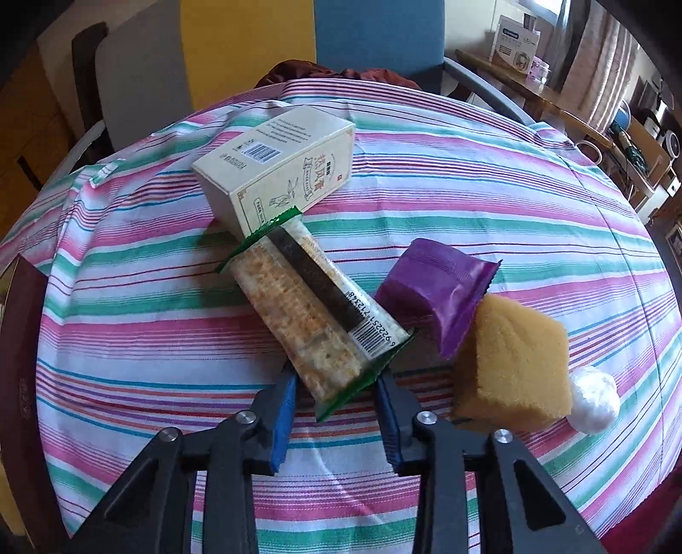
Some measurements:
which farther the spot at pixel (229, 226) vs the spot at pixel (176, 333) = the spot at pixel (229, 226)
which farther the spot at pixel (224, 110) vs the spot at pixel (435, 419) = the spot at pixel (224, 110)
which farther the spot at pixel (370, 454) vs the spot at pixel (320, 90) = the spot at pixel (320, 90)
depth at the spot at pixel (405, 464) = 65 mm
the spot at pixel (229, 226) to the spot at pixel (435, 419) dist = 153 mm
